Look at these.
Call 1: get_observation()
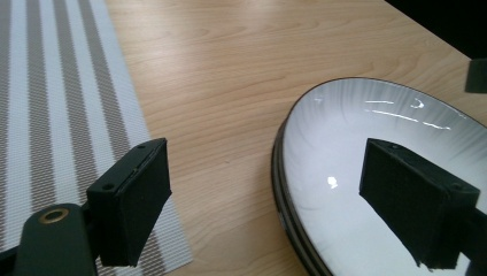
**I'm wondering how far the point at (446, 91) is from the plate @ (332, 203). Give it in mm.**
266

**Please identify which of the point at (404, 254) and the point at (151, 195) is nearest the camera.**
point at (151, 195)

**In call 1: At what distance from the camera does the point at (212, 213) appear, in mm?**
155

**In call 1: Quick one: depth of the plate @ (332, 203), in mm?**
162

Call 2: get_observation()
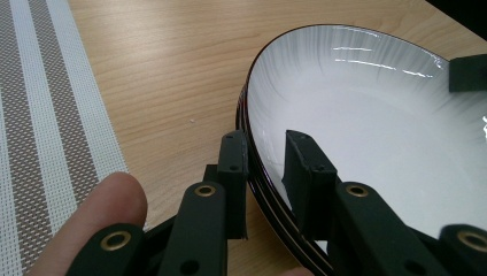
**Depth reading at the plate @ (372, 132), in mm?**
175

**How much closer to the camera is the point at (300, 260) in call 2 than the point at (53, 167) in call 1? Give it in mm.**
66

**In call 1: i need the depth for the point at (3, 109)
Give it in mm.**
169

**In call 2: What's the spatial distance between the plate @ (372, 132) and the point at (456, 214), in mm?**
68

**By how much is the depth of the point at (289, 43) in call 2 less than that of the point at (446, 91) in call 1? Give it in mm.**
149

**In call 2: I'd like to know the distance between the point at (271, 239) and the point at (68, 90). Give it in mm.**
150

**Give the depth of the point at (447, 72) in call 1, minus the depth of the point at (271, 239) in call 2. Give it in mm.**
212

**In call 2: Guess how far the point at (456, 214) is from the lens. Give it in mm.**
150

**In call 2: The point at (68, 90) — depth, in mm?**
153

